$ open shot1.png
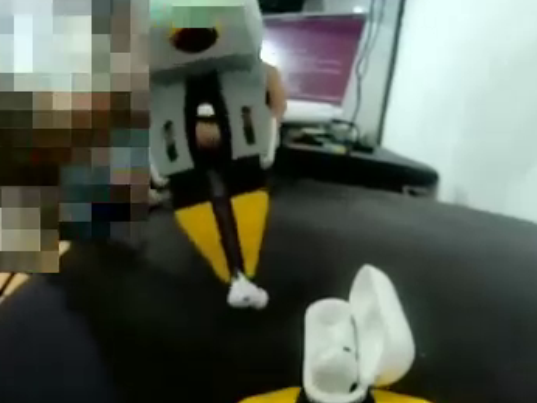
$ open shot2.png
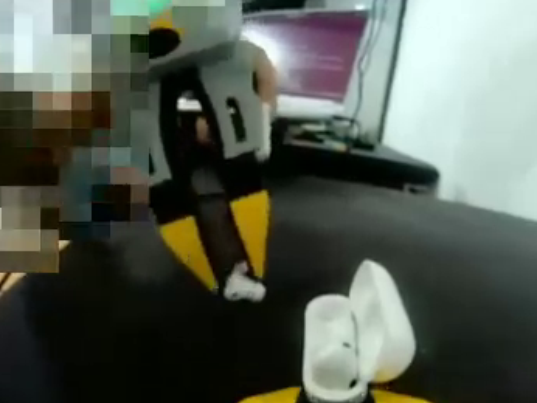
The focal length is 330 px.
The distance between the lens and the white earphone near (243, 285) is 176 mm.
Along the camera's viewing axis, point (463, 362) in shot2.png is 133 mm out.
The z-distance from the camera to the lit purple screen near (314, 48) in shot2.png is 626 mm.
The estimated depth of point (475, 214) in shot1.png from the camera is 497 mm.
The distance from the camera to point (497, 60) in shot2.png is 762 mm.
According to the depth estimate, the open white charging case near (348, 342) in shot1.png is 105 mm from the camera.
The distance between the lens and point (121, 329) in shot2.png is 146 mm.
